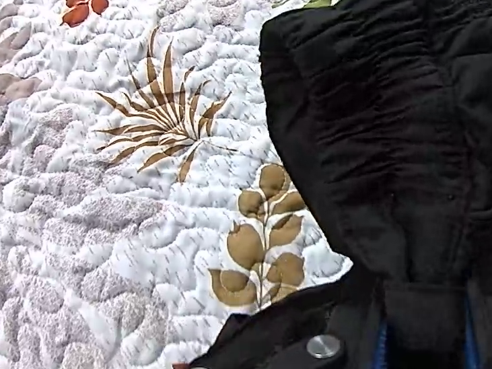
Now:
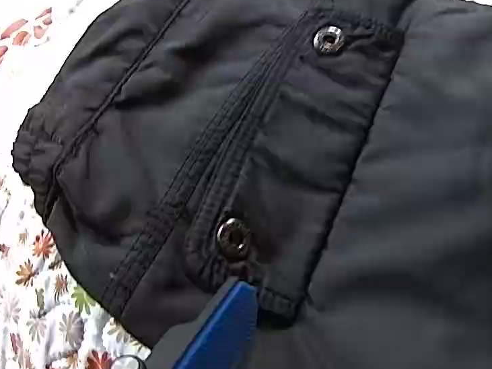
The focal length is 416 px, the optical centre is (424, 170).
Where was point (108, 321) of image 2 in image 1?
out of view
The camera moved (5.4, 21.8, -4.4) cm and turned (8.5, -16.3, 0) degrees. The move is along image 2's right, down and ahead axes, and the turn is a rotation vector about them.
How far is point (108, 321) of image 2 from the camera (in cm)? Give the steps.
In image 1: out of view, so can't triangulate
Estimated depth ≈ 11.2 cm
